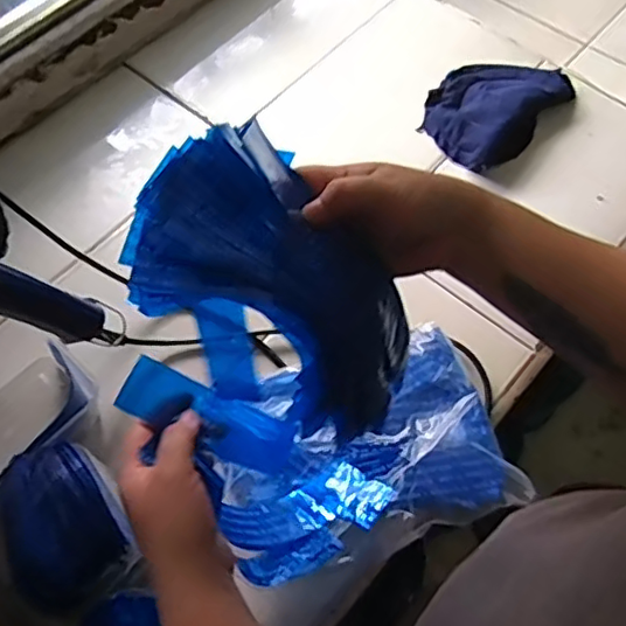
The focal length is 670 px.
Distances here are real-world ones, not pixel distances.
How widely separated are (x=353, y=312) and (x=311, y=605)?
249 millimetres

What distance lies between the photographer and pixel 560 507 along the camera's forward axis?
433 millimetres

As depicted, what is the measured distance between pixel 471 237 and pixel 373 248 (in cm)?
6.0

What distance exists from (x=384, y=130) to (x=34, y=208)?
46.4cm

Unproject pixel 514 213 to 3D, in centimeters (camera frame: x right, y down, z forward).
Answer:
(12.7, -6.3, 41.9)

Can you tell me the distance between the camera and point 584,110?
741mm

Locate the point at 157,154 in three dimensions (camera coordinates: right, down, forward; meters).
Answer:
(-0.170, -0.172, 0.724)

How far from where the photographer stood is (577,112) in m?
0.74

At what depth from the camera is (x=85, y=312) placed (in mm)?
542

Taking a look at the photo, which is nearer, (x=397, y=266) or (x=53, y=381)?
(x=397, y=266)

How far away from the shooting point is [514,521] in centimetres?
46.0

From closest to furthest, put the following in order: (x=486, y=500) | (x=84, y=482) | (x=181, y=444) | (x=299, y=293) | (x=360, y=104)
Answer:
(x=299, y=293), (x=181, y=444), (x=84, y=482), (x=486, y=500), (x=360, y=104)

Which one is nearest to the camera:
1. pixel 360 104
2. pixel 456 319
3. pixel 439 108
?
pixel 456 319

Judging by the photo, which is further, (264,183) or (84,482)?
(84,482)

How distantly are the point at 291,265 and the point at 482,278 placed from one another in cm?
13.3

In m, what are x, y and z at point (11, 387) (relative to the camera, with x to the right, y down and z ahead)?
(-0.271, 0.067, 0.597)

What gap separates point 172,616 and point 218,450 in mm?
110

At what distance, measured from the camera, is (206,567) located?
383mm

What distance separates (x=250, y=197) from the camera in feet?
1.20

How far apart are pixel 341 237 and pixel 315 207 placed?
0.03 meters

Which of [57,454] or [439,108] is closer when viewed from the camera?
[57,454]

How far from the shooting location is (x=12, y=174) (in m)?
0.73

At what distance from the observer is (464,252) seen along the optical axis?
0.41 metres
